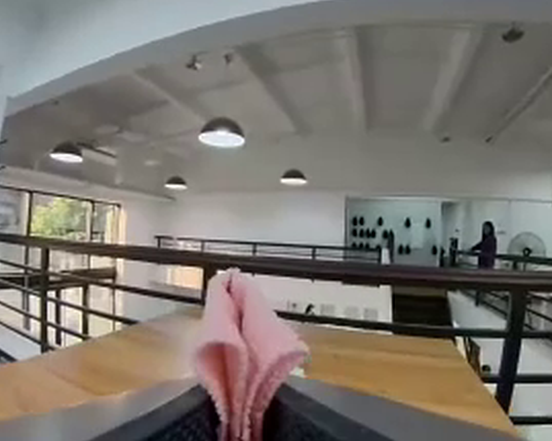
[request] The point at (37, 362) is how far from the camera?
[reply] About 53.2 centimeters
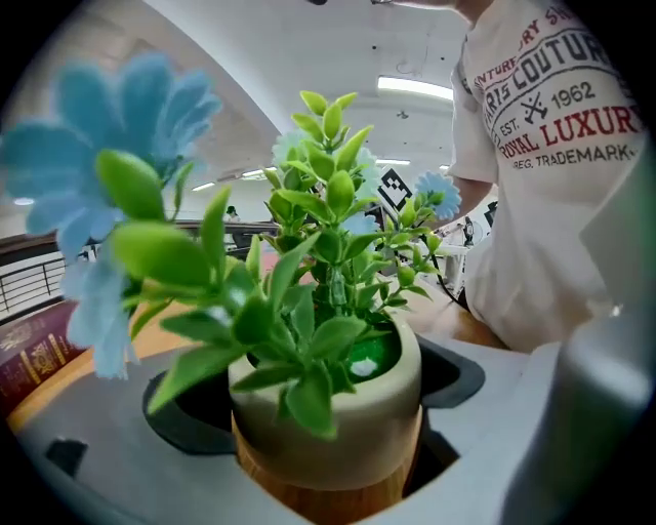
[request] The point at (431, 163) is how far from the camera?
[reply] About 378.9 centimeters
